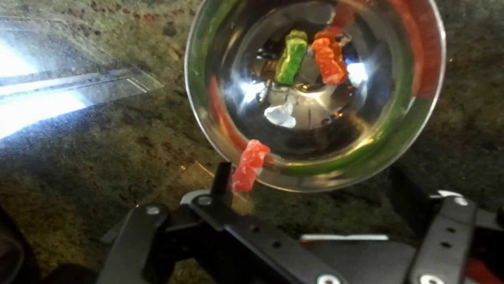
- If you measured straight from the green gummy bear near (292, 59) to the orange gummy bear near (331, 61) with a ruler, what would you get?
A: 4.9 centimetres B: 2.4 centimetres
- B
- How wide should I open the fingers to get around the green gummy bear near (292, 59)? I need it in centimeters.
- 1.3 centimetres
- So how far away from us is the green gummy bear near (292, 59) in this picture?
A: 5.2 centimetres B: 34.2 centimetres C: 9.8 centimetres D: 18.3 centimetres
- D
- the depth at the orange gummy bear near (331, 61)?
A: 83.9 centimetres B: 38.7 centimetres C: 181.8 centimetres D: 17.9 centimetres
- D
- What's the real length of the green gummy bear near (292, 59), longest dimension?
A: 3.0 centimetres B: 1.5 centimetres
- A
